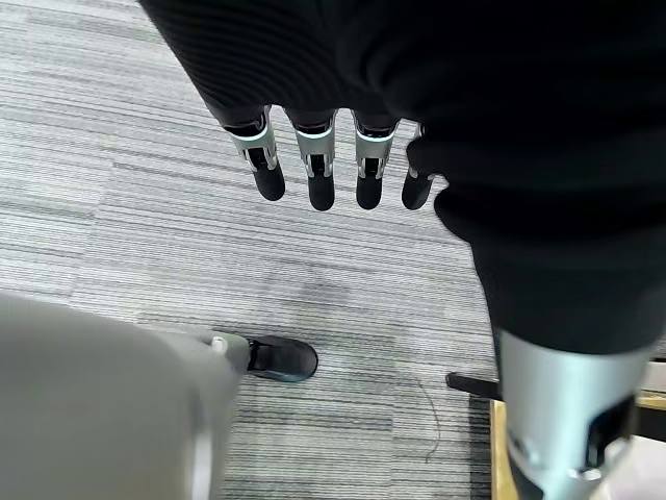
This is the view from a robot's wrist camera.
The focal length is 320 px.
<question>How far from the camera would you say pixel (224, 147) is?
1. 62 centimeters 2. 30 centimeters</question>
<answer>1.</answer>
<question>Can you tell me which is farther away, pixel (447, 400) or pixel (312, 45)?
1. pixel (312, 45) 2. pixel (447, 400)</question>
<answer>2.</answer>
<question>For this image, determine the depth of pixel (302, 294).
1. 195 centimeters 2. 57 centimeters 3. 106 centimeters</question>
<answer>2.</answer>
